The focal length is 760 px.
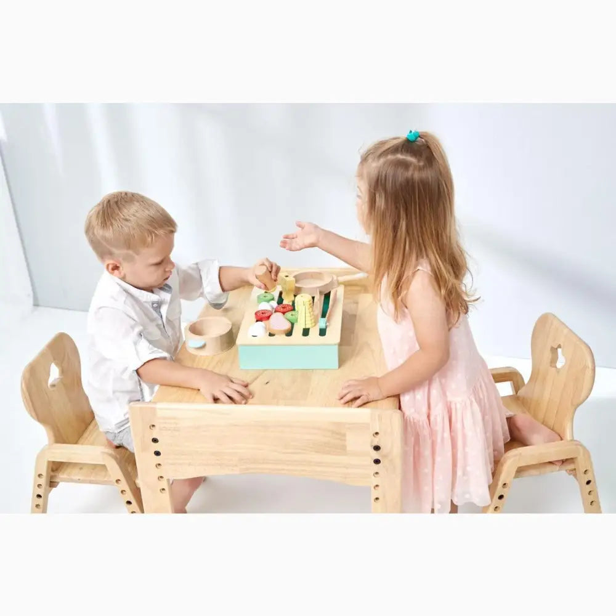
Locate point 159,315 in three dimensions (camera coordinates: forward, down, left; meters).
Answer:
(1.60, 0.02, 0.31)

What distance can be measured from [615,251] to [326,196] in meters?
0.85

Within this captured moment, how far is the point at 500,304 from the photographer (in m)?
2.33

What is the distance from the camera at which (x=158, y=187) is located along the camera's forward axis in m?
2.46

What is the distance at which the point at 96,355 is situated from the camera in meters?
1.57

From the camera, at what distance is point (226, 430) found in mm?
1340

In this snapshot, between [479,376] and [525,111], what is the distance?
0.88 metres

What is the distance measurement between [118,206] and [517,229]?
1.20m

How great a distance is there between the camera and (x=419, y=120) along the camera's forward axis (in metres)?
2.13

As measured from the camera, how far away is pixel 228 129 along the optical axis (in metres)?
2.31

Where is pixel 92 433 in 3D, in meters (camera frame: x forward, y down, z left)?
(1.66, 0.28, 0.47)

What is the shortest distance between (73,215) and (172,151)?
487 mm

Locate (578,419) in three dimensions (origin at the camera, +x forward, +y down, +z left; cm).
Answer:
(206, 30, -74)

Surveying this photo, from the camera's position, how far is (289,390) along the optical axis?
1.40m

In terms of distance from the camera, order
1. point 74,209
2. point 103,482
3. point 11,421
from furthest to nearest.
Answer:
point 74,209, point 11,421, point 103,482

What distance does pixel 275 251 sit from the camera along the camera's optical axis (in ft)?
8.04

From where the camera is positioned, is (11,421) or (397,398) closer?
(397,398)

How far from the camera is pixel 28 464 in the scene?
6.47ft

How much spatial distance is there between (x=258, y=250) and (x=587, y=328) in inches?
41.3

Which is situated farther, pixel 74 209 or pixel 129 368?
pixel 74 209

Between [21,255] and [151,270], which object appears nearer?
[151,270]

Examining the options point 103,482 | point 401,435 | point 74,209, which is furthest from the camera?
point 74,209

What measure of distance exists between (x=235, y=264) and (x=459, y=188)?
780mm
